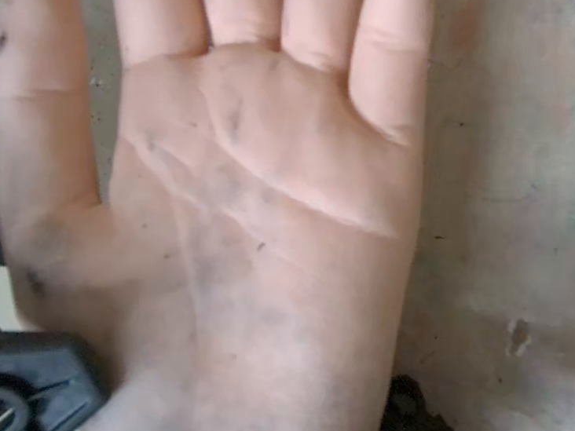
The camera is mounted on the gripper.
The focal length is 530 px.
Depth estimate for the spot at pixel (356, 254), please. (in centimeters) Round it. approximately 10 cm
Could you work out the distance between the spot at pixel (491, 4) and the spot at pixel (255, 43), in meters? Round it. approximately 0.06 m
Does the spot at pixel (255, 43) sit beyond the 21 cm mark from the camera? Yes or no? no
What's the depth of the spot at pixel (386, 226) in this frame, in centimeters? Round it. approximately 10 cm
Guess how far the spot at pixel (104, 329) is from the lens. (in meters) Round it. approximately 0.11 m
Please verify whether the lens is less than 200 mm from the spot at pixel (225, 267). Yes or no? yes
